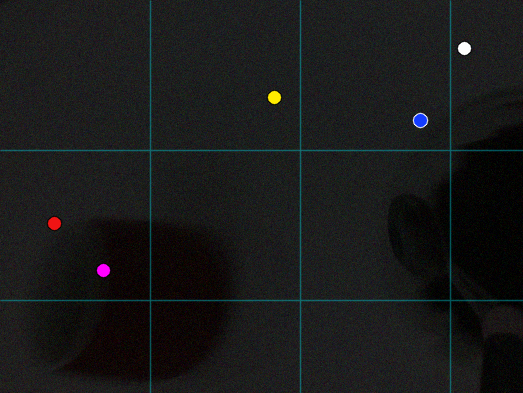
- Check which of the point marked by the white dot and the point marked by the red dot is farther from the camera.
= point marked by the red dot
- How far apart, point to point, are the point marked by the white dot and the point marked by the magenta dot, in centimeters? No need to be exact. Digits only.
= 21
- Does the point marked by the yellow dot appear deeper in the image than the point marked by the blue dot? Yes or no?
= Yes.
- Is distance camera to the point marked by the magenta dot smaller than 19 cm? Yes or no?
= No.
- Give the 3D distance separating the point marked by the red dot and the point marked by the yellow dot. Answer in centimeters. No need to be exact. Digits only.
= 26
